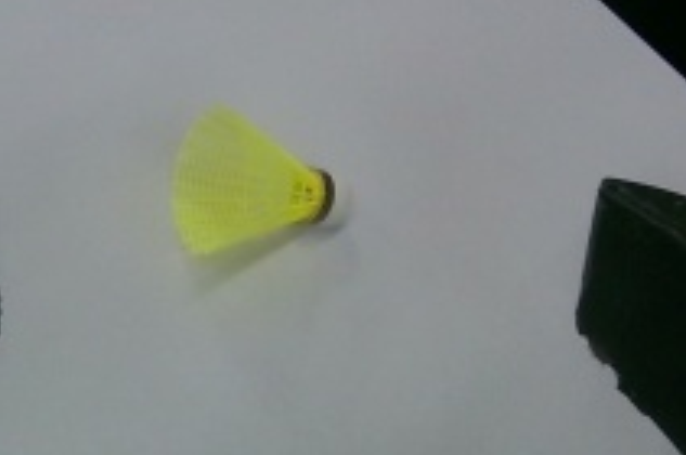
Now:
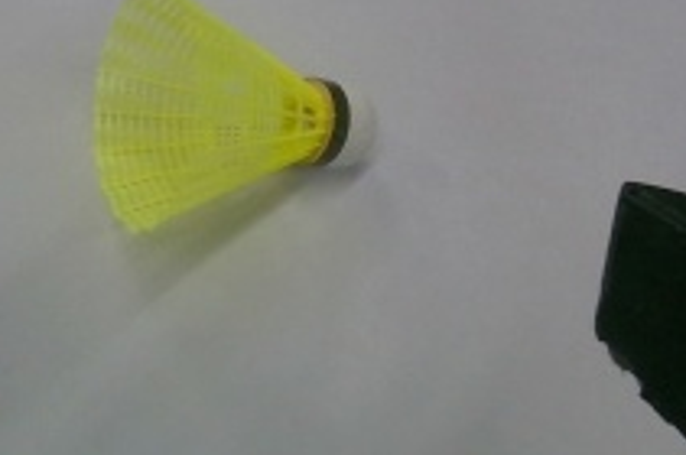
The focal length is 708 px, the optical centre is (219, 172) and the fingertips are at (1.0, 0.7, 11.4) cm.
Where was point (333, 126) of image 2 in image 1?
[323, 200]
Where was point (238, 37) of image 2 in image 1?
[268, 144]
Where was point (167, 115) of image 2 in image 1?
[219, 181]
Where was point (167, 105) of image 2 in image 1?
[220, 175]
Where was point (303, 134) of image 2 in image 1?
[304, 205]
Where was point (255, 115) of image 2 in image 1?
[274, 186]
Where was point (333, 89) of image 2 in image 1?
[325, 177]
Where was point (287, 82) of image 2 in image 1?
[296, 170]
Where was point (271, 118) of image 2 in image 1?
[285, 190]
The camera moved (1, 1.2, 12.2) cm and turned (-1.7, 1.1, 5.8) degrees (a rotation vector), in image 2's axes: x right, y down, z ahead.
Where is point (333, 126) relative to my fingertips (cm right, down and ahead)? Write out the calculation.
Same point in image 1: (323, 200)
Lens distortion: small
Corrected for the turn = (323, 200) rotated by (1.7, -1.1, -5.8) degrees = (310, 169)
Shift in y = 169 − 126 = 43 px
Pixels from centre = 169 − 172 = -3 px
Depth = (focal length × move down − pixels from centre × move ahead) ÷ shift = (708 × 1.2 − (-3) × 12.2) ÷ 43 = (849.6 − (-36.6)) ÷ 43 = 886.2 ÷ 43 = 20.6 cm
Right of the camera = (x − centre x) × depth ÷ focal length = (333 − 219) × 20.6 ÷ 708 = 3.3 cm
Down from the camera = (y − centre y) × depth ÷ focal length = (126 − 172) × 20.6 ÷ 708 = -1.3 cm
From the fingertips = (right, down, depth) − fingertips = (3.3, -1.3, 20.6) − (1.0, 0.7, 11.4) = (2.3, -2.0, 9.2) cm
Between the fingers? no
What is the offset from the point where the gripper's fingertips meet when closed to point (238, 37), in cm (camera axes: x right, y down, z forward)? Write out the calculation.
Same point in image 1: (268, 144)
Lens distortion: small
Corrected for the turn = (268, 144) rotated by (1.7, -1.1, -5.8) degrees = (250, 119)
Shift in y = 119 − 37 = 82 px
Pixels from centre = 119 − 172 = -53 px
Depth = (focal length × move down − pixels from centre × move ahead) ÷ shift = (708 × 1.2 − (-53) × 12.2) ÷ 82 = (849.6 − (-646.6)) ÷ 82 = 1496.2 ÷ 82 = 18.2 cm
Right of the camera = (x − centre x) × depth ÷ focal length = (238 − 219) × 18.2 ÷ 708 = 0.5 cm
Down from the camera = (y − centre y) × depth ÷ focal length = (37 − 172) × 18.2 ÷ 708 = -3.5 cm
From the fingertips = (right, down, depth) − fingertips = (0.5, -3.5, 18.2) − (1.0, 0.7, 11.4) = (-0.5, -4.2, 6.8) cm
Between the fingers? no
